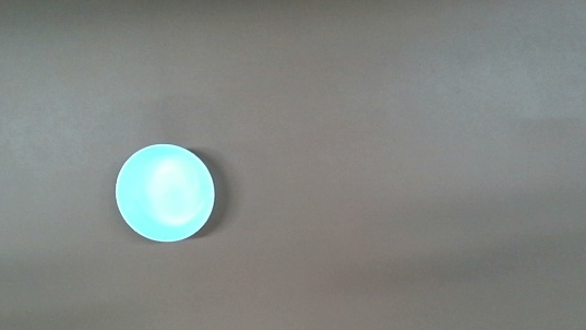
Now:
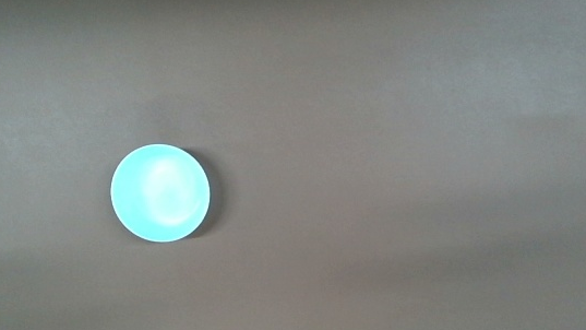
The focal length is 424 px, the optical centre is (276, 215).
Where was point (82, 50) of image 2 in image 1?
[88, 50]
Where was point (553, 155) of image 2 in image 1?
[557, 158]
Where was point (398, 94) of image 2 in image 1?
[403, 96]
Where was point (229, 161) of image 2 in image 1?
[234, 161]
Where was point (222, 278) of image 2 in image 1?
[225, 278]
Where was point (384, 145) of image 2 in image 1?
[389, 147]
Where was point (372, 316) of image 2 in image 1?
[375, 317]
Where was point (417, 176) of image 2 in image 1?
[421, 178]
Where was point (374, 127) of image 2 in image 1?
[379, 128]
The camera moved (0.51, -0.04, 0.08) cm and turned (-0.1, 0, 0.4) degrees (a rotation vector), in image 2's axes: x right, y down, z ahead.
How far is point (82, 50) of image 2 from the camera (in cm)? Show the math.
Match in image 1: (88, 50)
Lens distortion: small
Without the rotation = (88, 50) rotated by (0.1, 0, -0.4) degrees = (87, 50)
Disparity in x = 87 - 82 = 5 px, too small to triangulate
Depth ≈ 52.8 cm
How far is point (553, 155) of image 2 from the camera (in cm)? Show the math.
Match in image 1: (557, 158)
Lens distortion: small
Without the rotation = (557, 158) rotated by (0.1, 0, -0.4) degrees = (557, 155)
Disparity in x = 557 - 553 = 4 px, too small to triangulate
Depth ≈ 55.7 cm
